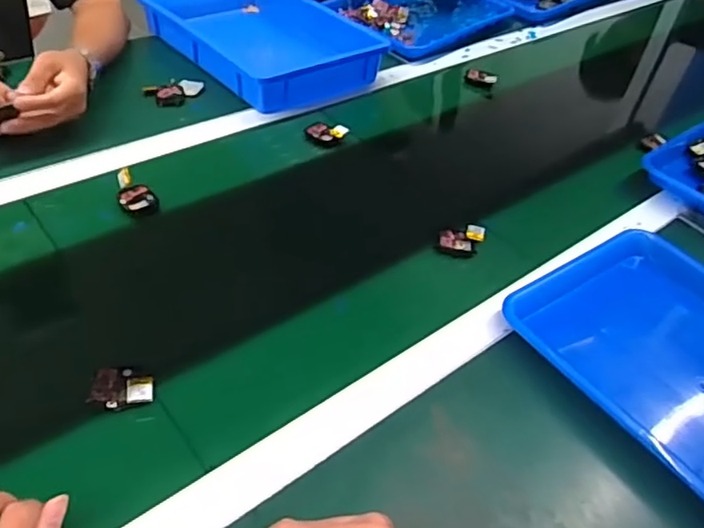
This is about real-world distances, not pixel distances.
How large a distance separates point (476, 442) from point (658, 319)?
11.15 inches

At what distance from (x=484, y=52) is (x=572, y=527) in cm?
83.1

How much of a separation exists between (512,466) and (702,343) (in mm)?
287

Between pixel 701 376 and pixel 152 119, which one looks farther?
pixel 152 119

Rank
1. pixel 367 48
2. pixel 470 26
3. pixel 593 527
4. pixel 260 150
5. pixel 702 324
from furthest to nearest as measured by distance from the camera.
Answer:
1. pixel 470 26
2. pixel 367 48
3. pixel 260 150
4. pixel 702 324
5. pixel 593 527

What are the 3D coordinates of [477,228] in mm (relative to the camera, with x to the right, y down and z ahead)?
(140, -40, 687)

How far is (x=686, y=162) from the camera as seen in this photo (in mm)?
823

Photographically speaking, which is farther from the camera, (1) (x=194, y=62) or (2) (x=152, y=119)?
(1) (x=194, y=62)

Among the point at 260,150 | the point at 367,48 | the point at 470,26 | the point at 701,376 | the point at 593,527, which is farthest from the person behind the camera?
the point at 470,26

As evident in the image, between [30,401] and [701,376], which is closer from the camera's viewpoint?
[701,376]

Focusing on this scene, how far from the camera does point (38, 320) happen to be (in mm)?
1108

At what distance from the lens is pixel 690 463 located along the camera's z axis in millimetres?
502

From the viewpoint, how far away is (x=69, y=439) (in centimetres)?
47.4

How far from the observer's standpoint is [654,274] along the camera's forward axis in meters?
0.675

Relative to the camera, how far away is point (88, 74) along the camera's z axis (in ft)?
2.516

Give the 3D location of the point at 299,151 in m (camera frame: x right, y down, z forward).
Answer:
(-0.069, -0.147, 0.794)

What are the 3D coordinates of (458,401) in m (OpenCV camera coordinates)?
(0.089, 0.115, 0.520)

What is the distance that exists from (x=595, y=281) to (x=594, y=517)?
26.5cm

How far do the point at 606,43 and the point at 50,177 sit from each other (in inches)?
67.00

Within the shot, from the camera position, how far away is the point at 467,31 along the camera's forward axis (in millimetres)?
1066

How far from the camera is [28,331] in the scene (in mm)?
1098

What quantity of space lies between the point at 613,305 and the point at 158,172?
52.7cm

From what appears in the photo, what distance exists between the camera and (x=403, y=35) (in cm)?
107.5
